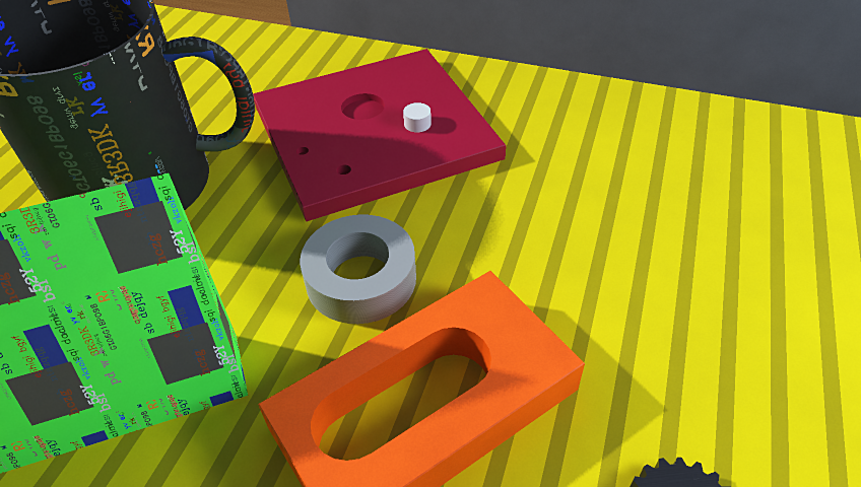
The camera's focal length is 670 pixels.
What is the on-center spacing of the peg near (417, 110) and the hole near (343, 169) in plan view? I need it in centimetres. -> 6.0
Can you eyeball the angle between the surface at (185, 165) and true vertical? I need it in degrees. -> 1
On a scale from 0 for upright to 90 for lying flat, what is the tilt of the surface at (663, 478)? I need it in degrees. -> 90
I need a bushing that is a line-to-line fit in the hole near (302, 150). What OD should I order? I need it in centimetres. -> 0.8
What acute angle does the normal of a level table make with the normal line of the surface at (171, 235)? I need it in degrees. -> 72
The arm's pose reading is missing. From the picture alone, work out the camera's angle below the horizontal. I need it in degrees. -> 47
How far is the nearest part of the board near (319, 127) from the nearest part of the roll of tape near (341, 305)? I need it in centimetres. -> 2.4
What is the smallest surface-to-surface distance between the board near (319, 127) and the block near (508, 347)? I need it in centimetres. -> 9.3
